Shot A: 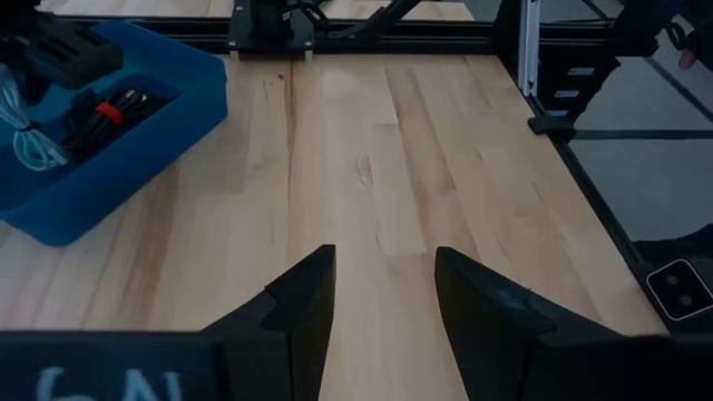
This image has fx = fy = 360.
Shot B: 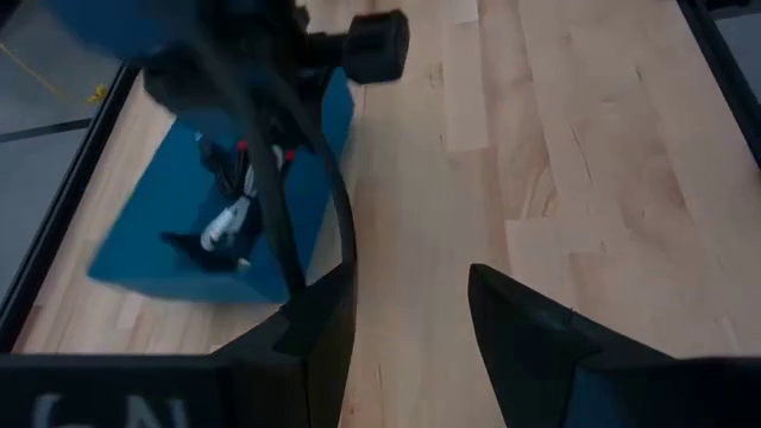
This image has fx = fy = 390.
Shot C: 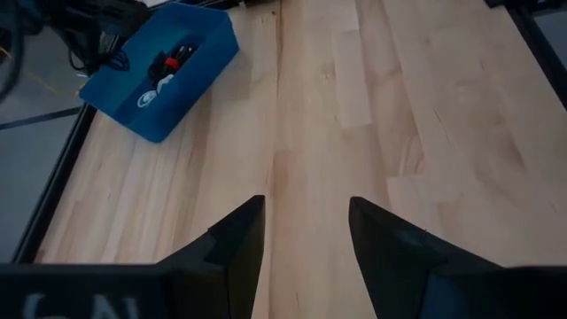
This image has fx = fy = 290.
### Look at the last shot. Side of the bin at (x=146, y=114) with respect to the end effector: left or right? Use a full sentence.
Horizontally, the bin at (x=146, y=114) is offset from the gripper to the left.

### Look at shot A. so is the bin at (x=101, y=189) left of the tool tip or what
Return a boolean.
True

